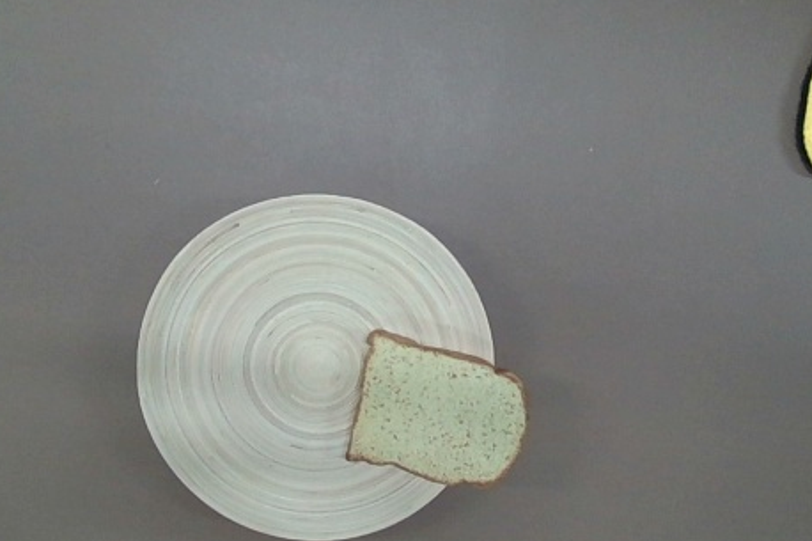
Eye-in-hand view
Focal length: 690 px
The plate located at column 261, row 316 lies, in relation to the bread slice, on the left side of it in the image.
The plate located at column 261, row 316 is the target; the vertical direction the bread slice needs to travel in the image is up.
